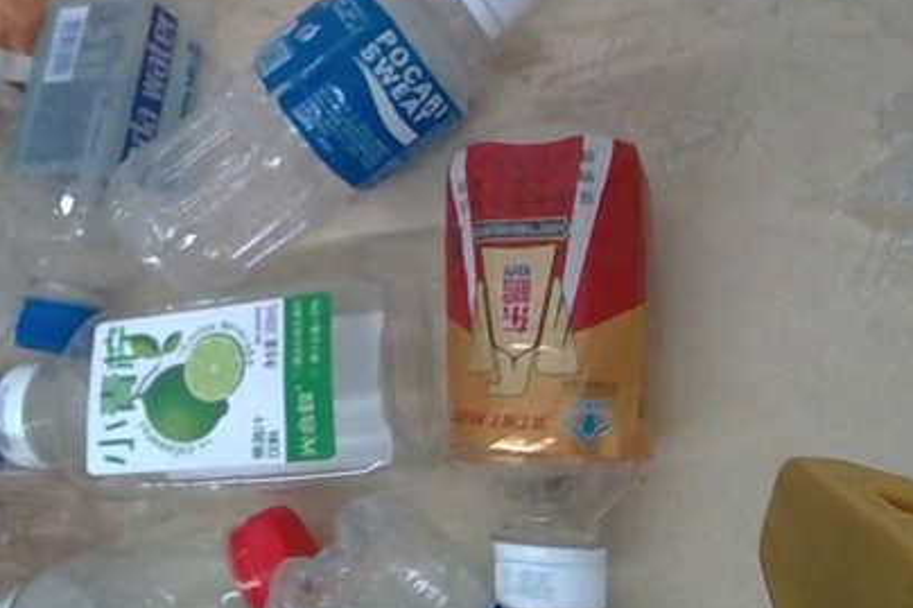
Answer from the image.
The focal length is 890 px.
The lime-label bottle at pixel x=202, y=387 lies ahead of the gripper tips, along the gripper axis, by 0.161 m.
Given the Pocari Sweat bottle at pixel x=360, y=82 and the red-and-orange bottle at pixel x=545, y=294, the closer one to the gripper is the red-and-orange bottle.
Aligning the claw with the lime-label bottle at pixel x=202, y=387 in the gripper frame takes 0.053 m left and 0.121 m down.
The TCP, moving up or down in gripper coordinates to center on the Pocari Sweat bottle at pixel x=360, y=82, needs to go 0.029 m down.
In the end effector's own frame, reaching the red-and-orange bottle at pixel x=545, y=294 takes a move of 0.049 m right, 0.063 m down and 0.132 m forward.
